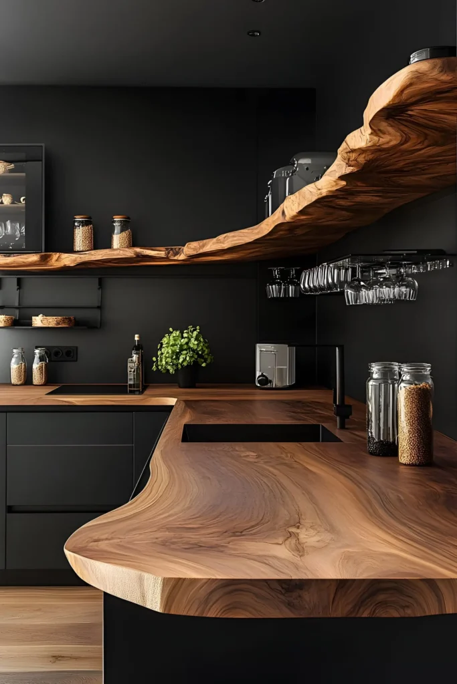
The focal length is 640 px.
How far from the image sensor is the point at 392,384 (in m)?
1.61

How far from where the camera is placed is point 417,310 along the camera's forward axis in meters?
2.13

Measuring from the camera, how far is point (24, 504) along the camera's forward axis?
2957mm

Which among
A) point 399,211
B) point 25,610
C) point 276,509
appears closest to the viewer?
point 276,509

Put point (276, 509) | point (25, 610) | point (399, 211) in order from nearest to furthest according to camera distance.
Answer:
point (276, 509)
point (399, 211)
point (25, 610)

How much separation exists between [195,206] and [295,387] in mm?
1189

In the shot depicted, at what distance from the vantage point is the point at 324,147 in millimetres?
3398

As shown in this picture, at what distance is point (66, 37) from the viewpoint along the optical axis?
2.93m

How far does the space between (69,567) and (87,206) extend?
6.43ft

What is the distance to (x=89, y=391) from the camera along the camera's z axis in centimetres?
329

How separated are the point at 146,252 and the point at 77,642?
187 cm

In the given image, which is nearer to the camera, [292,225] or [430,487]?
[430,487]

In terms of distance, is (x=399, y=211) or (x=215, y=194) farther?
(x=215, y=194)

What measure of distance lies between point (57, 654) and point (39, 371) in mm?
1608

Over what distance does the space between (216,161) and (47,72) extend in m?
1.02

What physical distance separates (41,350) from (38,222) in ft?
2.31

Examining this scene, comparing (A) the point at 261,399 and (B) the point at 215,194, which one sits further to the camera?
(B) the point at 215,194

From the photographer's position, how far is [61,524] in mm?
2945

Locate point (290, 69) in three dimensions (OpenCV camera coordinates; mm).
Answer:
(323, -1420, 3316)

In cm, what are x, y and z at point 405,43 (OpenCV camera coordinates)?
(59, -99, 211)

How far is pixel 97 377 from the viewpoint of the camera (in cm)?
366

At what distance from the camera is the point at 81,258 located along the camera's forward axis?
340 centimetres

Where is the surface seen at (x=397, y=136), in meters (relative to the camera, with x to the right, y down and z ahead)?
(0.34, -0.41, 1.28)
